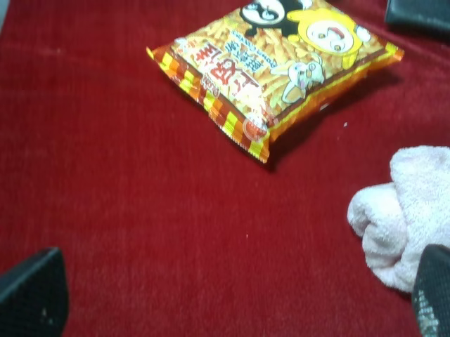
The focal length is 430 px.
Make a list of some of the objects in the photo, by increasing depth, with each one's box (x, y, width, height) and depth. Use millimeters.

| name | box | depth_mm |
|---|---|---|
| pink towel | [347, 146, 103, 146] | 305 |
| yellow snack bag | [147, 0, 257, 163] | 393 |

